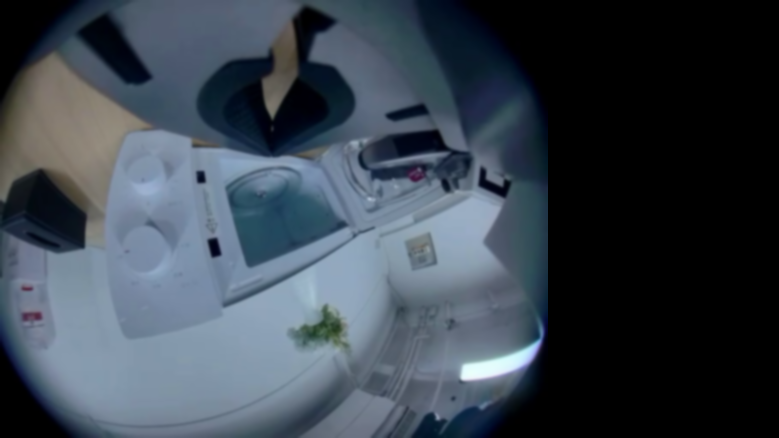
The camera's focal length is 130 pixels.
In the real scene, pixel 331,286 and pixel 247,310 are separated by 895 mm, point to point.
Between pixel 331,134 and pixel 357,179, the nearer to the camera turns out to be pixel 331,134.
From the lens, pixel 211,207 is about 159 mm away.
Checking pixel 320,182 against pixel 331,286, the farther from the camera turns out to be pixel 331,286.
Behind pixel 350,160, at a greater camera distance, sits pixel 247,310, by 512 mm.
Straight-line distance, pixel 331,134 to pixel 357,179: 293 mm.
